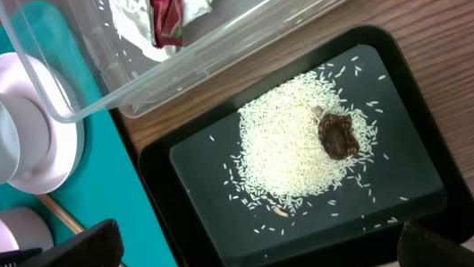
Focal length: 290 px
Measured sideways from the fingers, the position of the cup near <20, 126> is 28.8 cm left.
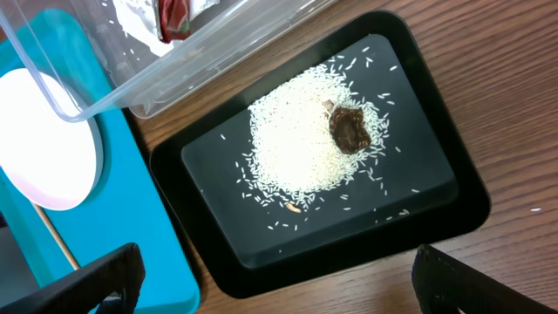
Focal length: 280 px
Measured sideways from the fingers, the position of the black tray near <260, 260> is 2.0 cm left.
